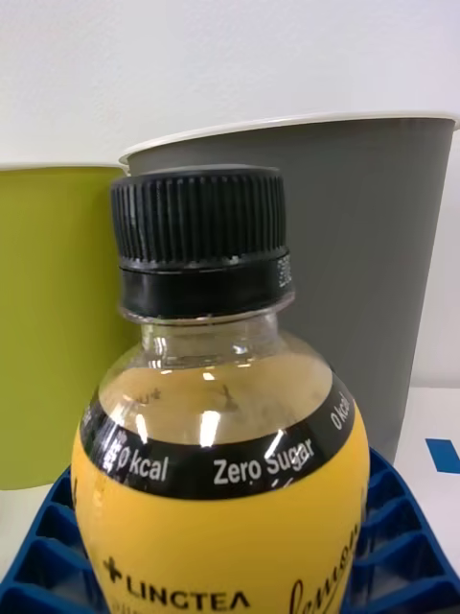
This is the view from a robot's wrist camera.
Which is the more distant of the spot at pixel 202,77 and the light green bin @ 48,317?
the spot at pixel 202,77

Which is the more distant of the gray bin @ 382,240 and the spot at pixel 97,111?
the spot at pixel 97,111

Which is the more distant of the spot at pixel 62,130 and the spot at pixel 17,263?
the spot at pixel 62,130

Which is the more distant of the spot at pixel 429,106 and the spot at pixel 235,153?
the spot at pixel 429,106

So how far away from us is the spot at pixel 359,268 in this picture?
about 18.2 centimetres

